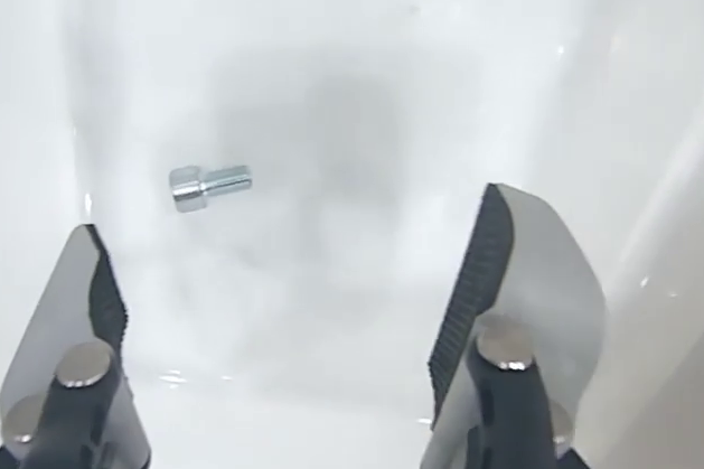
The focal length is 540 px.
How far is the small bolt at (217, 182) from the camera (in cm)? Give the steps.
Physical size ≈ 2.5 cm
Edges: (170, 193), (251, 175)
Apparent size = sqrt((251 - 170)^2 + (193 - 175)^2) = 83 px
Depth = focal length * physical size / apparent size = 540 * 2.5 / 83 = 16.3 cm
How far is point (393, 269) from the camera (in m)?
0.171
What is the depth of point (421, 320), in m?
0.181
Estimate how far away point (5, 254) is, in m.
0.173
